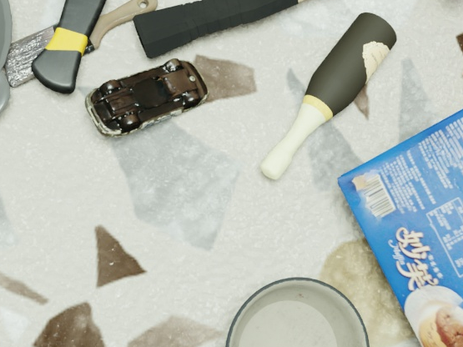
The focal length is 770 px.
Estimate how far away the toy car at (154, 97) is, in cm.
67.6
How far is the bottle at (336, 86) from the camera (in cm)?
70.9
